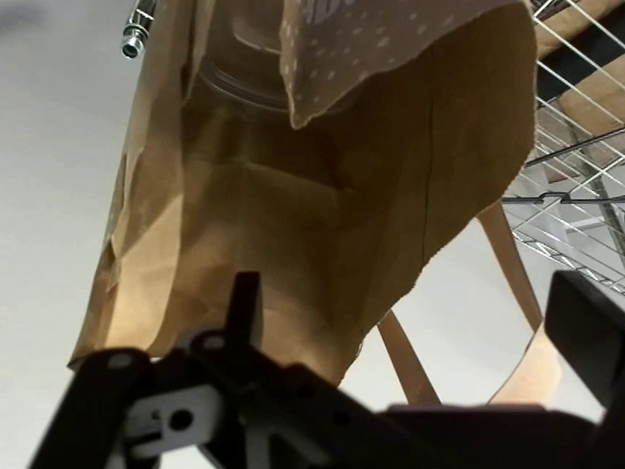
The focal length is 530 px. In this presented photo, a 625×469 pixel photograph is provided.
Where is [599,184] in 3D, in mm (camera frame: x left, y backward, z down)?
(-408, -757, -71)

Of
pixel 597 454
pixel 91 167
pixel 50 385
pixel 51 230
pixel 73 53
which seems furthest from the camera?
pixel 73 53

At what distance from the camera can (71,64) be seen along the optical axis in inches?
26.69

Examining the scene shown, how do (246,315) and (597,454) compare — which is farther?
(246,315)

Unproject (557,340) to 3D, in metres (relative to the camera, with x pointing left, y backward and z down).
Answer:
(-0.072, -0.155, 0.031)

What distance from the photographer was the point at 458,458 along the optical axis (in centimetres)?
8.4

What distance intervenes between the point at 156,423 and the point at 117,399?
0.020 m

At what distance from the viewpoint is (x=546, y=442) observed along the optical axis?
8.8cm

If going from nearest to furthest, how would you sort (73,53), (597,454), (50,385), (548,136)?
(597,454) < (50,385) < (73,53) < (548,136)

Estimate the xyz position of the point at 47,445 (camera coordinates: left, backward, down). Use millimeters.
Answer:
(43, -84, 34)

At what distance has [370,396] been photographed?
0.630 metres

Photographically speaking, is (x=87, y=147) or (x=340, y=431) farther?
(x=87, y=147)

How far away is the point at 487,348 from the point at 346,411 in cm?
74.4

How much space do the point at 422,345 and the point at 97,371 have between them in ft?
2.121

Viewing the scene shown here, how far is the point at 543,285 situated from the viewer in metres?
0.896

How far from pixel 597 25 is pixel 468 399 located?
576 millimetres

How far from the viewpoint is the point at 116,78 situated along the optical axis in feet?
2.318

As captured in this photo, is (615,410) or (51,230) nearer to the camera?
(615,410)

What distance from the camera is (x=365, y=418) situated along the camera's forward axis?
0.085 m

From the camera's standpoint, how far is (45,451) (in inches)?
3.28

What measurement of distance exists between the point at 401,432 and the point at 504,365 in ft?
2.501

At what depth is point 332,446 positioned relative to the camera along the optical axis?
3.09 inches

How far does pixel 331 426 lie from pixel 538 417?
0.039 metres
